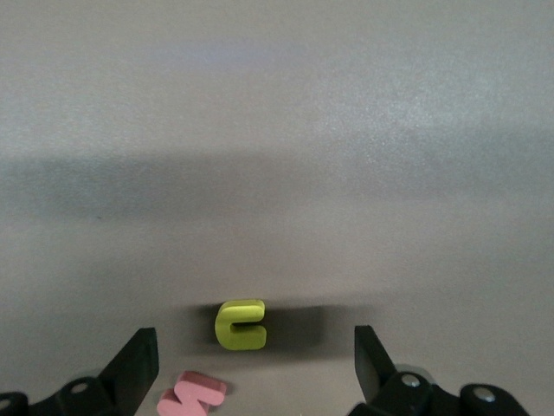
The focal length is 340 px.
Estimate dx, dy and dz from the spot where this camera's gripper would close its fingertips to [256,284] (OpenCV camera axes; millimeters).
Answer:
(0, -22, 3)

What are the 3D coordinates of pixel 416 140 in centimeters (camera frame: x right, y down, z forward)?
(6.5, -3.2, 15.6)

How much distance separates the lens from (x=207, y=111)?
0.503 feet

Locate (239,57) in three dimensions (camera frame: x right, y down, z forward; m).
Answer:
(-0.018, -0.068, 0.149)

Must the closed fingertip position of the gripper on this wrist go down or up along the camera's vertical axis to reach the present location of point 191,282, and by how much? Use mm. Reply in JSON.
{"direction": "up", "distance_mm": 23}

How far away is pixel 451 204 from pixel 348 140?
5.9 cm

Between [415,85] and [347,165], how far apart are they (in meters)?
0.047

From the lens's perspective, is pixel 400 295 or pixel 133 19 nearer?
pixel 133 19

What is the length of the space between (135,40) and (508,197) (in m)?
0.189

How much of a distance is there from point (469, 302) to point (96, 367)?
7.71 inches

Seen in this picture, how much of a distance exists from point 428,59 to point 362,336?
0.411 feet

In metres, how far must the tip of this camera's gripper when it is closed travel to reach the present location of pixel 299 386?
0.042

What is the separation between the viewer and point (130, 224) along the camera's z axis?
161mm

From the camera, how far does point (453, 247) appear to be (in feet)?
0.541

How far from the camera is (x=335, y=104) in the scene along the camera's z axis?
15.3cm

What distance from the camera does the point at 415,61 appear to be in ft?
0.494

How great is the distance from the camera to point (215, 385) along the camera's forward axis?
172 millimetres

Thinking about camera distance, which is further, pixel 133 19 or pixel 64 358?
pixel 64 358

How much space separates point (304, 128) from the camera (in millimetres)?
155

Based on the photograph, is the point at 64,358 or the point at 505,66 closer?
the point at 505,66

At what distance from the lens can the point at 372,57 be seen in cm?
15.0

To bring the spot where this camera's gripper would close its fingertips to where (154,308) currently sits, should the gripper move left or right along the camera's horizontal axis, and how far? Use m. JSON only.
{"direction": "left", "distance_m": 0.052}

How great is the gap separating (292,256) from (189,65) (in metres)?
0.101

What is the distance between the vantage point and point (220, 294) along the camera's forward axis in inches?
6.59

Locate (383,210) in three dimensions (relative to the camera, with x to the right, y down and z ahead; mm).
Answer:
(50, 0, 162)
